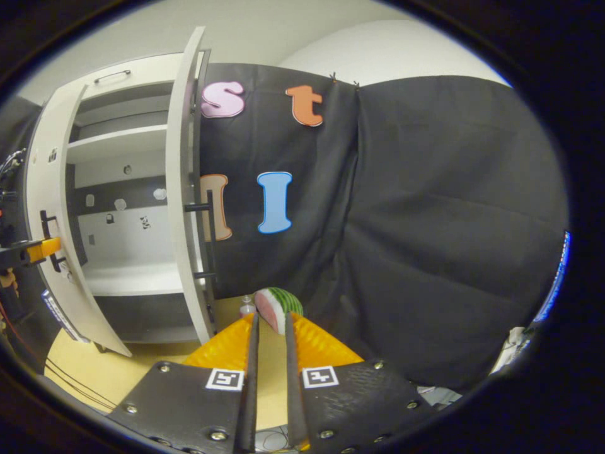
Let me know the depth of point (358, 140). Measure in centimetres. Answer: roughly 66.4 cm
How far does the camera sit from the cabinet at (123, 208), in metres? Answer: roughly 0.357 m
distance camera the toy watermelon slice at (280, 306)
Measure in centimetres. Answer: roughly 50.7 cm
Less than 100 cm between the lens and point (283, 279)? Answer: yep
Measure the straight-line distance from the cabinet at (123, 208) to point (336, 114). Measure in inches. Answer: roughly 29.3 in
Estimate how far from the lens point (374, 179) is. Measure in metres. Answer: roughly 0.635 m
